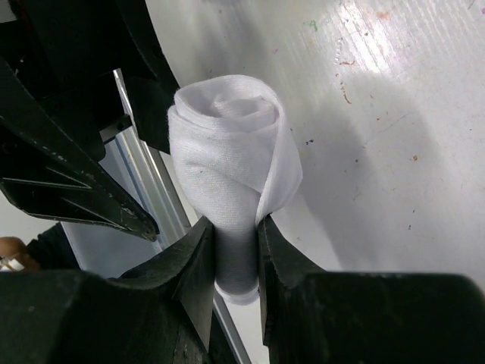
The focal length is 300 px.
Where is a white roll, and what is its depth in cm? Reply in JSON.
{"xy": [235, 152], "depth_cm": 11.2}
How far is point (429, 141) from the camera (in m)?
0.15
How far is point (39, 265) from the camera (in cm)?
110.2
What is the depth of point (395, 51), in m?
0.15
